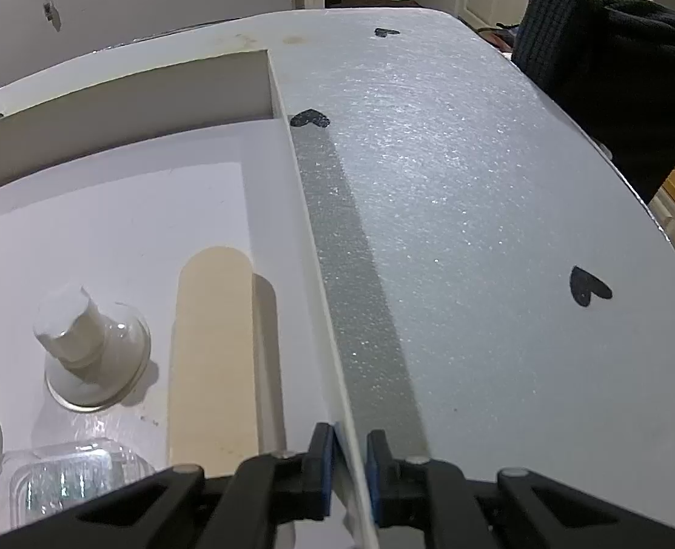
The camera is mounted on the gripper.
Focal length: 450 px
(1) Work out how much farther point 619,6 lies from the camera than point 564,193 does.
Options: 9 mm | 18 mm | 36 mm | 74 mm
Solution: 74 mm
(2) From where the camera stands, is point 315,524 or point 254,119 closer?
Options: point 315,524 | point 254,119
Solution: point 315,524
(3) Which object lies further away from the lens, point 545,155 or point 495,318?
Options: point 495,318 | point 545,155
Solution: point 545,155
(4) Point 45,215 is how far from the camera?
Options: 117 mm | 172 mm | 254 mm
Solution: 254 mm
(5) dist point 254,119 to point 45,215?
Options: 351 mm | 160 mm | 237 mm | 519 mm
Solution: 160 mm
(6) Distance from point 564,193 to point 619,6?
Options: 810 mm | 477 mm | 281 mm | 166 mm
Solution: 281 mm
